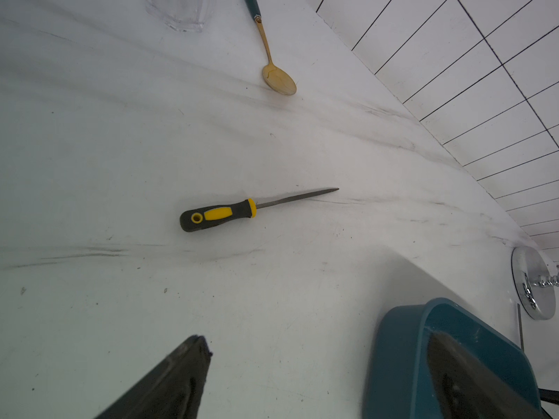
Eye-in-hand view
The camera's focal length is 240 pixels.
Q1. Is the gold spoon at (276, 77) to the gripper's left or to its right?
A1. Left.

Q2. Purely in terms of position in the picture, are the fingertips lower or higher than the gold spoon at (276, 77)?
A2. Lower.

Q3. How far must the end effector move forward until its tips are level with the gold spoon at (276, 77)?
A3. Approx. 247 mm.

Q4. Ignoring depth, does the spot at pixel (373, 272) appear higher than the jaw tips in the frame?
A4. Yes.

